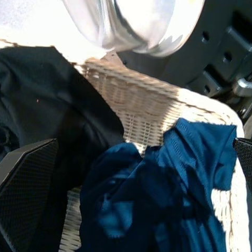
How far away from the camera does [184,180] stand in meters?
0.211

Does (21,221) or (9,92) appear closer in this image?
(21,221)

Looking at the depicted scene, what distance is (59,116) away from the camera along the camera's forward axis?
0.217 metres

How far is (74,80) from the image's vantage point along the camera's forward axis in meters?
0.224

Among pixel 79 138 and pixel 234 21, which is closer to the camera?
pixel 234 21

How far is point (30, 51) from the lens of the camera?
0.700ft

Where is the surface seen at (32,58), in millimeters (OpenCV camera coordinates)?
(-97, -71, 214)

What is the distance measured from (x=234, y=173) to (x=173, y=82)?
120 mm

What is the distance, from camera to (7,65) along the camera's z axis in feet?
0.696

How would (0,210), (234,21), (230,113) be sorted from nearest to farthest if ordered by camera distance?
(0,210)
(234,21)
(230,113)

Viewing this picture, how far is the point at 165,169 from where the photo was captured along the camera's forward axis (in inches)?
8.68

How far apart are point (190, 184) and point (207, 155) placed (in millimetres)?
35

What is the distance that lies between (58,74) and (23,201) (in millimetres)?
169

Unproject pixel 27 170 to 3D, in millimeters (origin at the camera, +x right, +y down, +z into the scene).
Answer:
(-38, 17, 80)

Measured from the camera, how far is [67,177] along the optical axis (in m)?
0.222

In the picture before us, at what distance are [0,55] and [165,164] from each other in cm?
20.7

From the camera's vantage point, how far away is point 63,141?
0.712 feet

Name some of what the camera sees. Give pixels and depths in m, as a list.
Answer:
- navy blue garment [181, 178]: 0.213 m
